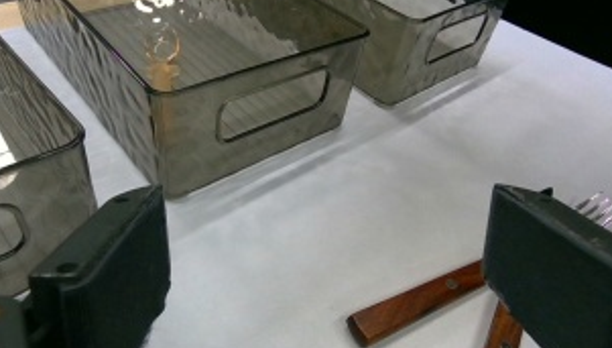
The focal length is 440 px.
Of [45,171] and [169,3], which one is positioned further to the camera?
[169,3]

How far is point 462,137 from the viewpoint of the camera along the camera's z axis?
35.2 centimetres

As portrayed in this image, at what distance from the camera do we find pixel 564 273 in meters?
0.076

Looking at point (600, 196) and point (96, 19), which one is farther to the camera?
point (96, 19)

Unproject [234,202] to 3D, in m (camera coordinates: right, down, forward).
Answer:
(-0.043, 0.017, 0.266)

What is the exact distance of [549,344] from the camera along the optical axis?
80 millimetres

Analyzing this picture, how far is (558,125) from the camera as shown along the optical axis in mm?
388

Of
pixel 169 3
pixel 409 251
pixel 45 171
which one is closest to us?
pixel 45 171

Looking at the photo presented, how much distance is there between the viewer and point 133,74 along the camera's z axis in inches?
8.49

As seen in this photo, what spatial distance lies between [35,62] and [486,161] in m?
0.355

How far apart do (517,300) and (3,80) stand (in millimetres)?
288

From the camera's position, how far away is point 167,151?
0.759 ft

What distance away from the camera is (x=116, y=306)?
0.072 meters

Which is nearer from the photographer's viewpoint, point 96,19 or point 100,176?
point 100,176

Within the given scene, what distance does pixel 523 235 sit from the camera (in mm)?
86

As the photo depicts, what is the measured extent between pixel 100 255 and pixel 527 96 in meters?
0.428

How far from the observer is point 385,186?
11.69 inches

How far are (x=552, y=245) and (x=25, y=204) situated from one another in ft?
0.601

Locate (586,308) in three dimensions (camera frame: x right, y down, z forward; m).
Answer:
(0.045, 0.022, 0.072)

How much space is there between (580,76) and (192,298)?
1.483 ft

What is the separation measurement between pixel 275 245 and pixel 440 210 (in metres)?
0.113

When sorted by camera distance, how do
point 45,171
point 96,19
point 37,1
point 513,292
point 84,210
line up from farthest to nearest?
point 96,19, point 37,1, point 84,210, point 45,171, point 513,292

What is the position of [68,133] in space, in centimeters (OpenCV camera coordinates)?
(-10.6, -1.8, 19.2)
